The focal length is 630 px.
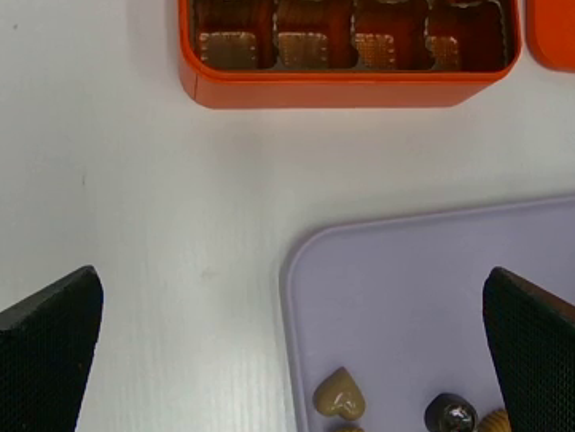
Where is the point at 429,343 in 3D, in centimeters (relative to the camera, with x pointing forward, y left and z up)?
(37.0, -8.4, -7.6)

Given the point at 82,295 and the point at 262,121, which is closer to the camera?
the point at 82,295

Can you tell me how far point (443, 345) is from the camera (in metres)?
0.371

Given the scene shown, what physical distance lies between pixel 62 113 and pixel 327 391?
0.213 meters

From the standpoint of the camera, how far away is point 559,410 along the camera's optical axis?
4.19 inches

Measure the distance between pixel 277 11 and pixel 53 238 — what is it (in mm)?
177

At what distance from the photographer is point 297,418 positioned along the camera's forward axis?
0.354m

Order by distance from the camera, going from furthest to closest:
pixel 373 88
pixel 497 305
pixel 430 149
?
pixel 430 149 → pixel 373 88 → pixel 497 305

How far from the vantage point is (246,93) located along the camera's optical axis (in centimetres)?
33.2

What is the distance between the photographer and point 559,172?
397mm

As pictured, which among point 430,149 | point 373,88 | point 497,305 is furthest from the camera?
point 430,149

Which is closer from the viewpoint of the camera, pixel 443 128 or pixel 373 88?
pixel 373 88

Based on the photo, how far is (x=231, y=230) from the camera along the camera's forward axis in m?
0.358

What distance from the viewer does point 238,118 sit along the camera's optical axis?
364 mm

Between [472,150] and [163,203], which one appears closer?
[163,203]

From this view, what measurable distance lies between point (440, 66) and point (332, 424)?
8.79 inches

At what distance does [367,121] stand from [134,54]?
0.141m

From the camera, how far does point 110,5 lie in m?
0.356

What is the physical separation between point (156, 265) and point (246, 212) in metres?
0.058

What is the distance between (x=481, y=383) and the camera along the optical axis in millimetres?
374

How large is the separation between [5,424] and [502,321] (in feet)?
0.327

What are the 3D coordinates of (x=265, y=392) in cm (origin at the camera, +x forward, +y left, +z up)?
(35.3, 1.2, -9.9)

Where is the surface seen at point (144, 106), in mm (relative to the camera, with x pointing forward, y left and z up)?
(355, 81, 62)
